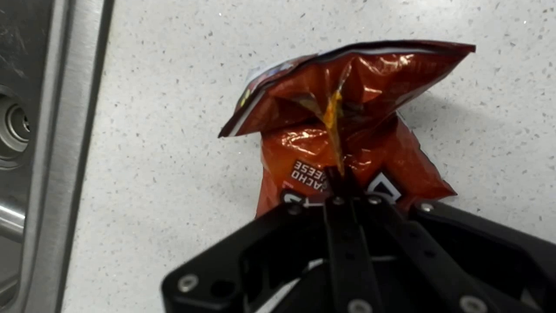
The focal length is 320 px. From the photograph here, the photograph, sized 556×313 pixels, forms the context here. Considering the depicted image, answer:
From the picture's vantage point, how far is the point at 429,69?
0.416 ft

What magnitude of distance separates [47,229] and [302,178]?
0.249 meters

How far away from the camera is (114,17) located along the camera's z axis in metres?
0.227

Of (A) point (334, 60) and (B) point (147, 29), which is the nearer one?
(A) point (334, 60)

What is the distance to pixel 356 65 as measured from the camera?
131mm

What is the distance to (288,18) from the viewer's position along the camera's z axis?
209 mm

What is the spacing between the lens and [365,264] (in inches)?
3.27

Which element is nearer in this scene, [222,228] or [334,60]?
[334,60]

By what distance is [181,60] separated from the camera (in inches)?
8.92

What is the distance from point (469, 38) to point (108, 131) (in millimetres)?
263

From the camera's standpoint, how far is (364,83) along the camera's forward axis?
13.2 centimetres

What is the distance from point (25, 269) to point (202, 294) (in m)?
0.313

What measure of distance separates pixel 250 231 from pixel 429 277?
0.181ft

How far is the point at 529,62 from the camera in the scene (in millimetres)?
194

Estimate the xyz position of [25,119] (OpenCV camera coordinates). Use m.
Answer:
(-0.357, -0.047, 0.444)

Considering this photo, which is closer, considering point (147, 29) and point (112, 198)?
point (147, 29)

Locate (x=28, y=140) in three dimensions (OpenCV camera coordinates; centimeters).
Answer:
(-34.0, -1.7, 42.8)

